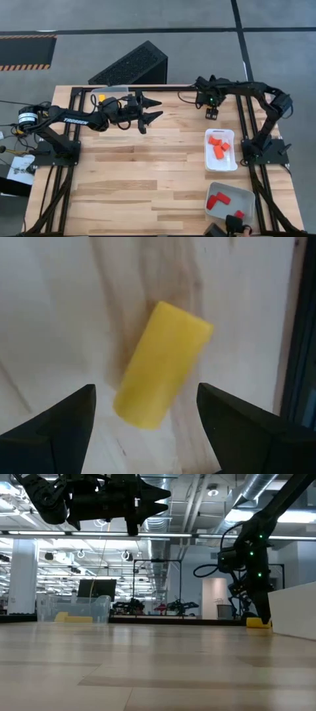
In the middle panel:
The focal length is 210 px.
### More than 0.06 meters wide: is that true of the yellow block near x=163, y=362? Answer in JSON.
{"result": false}

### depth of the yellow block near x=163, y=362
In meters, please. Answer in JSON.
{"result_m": 0.099}

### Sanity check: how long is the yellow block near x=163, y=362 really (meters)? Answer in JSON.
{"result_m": 0.059}

